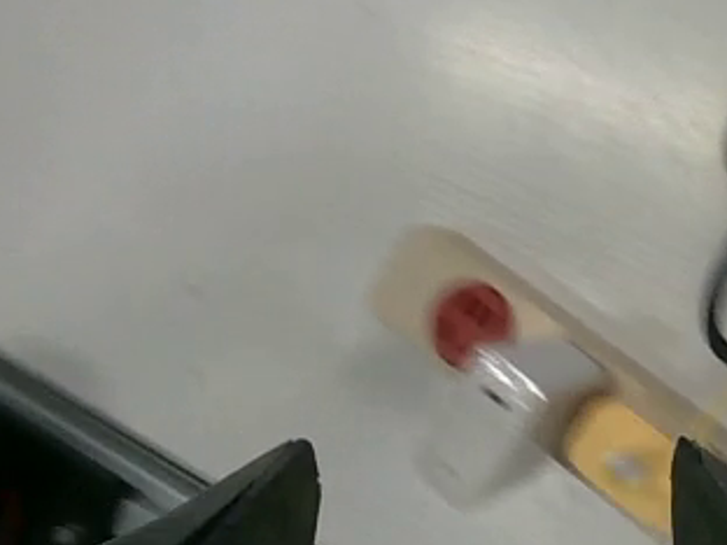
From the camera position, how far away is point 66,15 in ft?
1.85

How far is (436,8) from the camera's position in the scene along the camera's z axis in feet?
1.43

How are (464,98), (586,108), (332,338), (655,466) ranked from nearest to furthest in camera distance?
(655,466)
(586,108)
(464,98)
(332,338)

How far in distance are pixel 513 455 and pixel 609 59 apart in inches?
7.14

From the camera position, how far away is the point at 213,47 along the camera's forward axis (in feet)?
1.66

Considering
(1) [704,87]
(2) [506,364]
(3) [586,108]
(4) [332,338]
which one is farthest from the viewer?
(4) [332,338]

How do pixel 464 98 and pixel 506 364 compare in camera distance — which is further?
pixel 464 98

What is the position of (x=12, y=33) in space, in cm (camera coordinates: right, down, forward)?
(-19.9, -13.6, 58.4)

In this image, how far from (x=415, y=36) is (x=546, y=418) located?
0.21 m

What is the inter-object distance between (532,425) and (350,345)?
0.16 m

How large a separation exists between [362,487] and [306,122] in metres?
0.18

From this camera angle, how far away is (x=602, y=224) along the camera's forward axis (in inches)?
15.21

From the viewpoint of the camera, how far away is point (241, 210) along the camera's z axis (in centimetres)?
48.8

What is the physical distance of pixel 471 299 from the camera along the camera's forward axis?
383 mm

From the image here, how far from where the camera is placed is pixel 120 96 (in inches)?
21.15

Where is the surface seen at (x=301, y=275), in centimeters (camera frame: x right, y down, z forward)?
(-2.9, 0.2, 46.6)

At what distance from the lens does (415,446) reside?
426 mm

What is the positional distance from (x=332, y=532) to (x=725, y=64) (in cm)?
28.0

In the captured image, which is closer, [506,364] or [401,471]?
[506,364]

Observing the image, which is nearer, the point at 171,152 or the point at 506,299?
the point at 506,299

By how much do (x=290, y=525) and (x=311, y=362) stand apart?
1.059 ft

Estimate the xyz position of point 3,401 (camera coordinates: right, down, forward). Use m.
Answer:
(-0.200, 0.074, 0.551)

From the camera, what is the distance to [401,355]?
43.3cm
